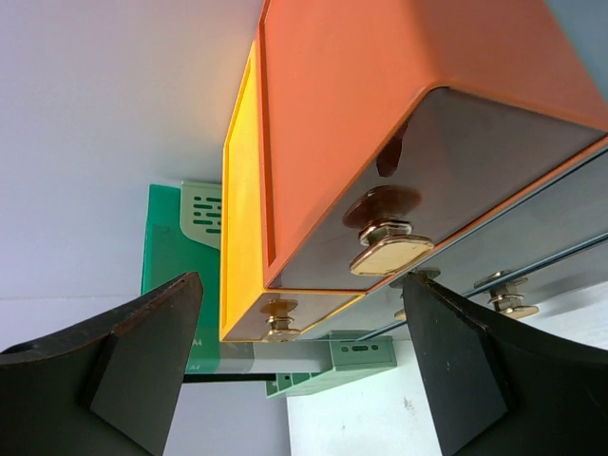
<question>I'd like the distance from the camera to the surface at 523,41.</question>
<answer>Looks like 11.5 centimeters.</answer>
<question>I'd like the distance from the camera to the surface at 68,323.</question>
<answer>Looks like 81.3 centimeters.</answer>
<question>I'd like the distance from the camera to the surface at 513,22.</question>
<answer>Looks like 11.9 centimeters.</answer>
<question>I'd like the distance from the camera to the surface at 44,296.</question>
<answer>Looks like 81.4 centimeters.</answer>
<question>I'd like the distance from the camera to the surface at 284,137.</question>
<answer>Looks like 22.0 centimeters.</answer>
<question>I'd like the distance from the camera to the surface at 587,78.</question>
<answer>Looks like 11.9 centimeters.</answer>
